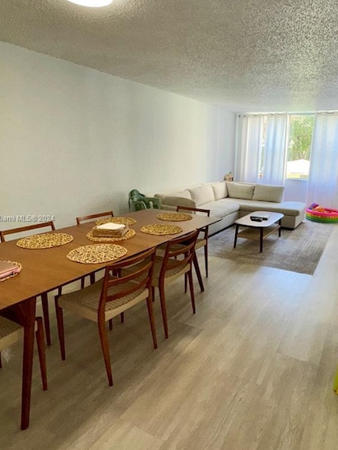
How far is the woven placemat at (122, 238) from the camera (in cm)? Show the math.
Opposite edges: (86, 237), (135, 234)
Real size ≈ 38.9 cm
Apparent size = √((135 - 86)² + (237 - 234)²) = 49 px
Focal length ≈ 300 px
Depth = focal length · real size / apparent size = 300 · 38.9 / 49 = 238.2 cm
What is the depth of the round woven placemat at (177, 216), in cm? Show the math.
Opposite edges: (156, 217), (193, 217)
Real size ≈ 38.1 cm
Apparent size = 193 - 156 = 37 px
Depth = focal length · real size / apparent size = 300 · 38.1 / 37 = 308.9 cm
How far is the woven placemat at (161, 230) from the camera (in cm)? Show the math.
Opposite edges: (140, 230), (181, 230)
Real size ≈ 36.5 cm
Apparent size = 181 - 140 = 41 px
Depth = focal length · real size / apparent size = 300 · 36.5 / 41 = 267.1 cm
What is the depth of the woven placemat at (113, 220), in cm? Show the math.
Opposite edges: (96, 220), (135, 221)
Real size ≈ 38.6 cm
Apparent size = √((135 - 96)² + (221 - 220)²) = 39 px
Depth = focal length · real size / apparent size = 300 · 38.6 / 39 = 296.9 cm
